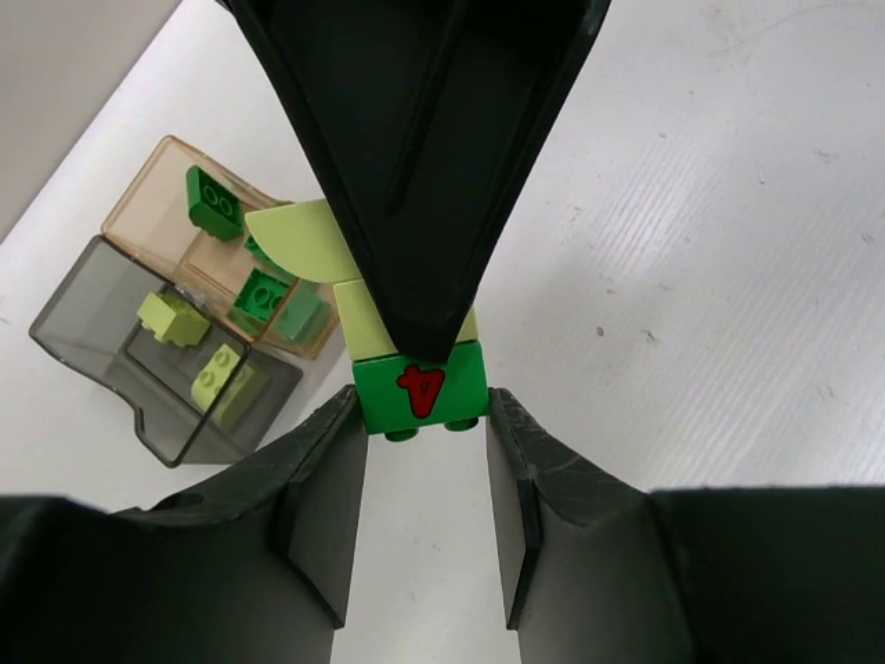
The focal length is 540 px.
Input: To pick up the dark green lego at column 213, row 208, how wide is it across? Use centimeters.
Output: approximately 5 cm
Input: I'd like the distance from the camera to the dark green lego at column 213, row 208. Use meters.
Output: approximately 0.38 m
